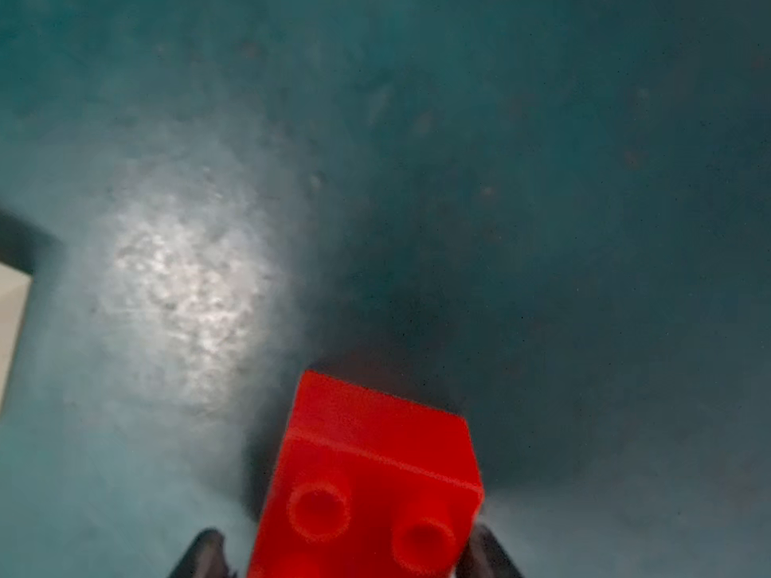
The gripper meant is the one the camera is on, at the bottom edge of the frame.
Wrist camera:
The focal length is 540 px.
Tell me the up/down offset of the red brick at [371, 448] relative to the end effector's line of sight in the wrist image. Answer in a sentence. According to the wrist camera, the red brick at [371, 448] sits relative to the claw's center line at 29 mm up.
State the lateral offset of the red brick at [371, 448] with respect to the gripper tips. Answer in a sentence. The TCP must translate sideways to align with the red brick at [371, 448], by 6 mm right.
